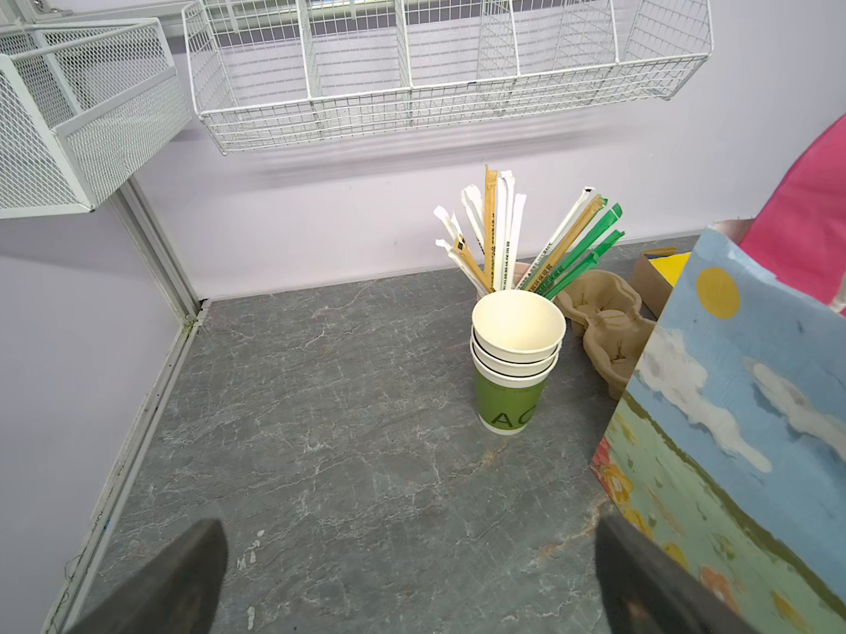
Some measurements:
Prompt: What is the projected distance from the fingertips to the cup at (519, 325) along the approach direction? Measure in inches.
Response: Approx. 12.1 in.

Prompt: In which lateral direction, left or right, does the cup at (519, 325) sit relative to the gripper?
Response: Right.

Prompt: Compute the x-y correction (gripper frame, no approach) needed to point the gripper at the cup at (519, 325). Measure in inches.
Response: Right 5.2 in, down 3.7 in.

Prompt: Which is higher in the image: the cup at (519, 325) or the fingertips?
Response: The cup at (519, 325).

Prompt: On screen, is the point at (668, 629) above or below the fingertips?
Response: Below.

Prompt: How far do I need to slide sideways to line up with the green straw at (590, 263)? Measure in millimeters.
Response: Right 188 mm.

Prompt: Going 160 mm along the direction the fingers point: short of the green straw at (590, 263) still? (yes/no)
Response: Yes.

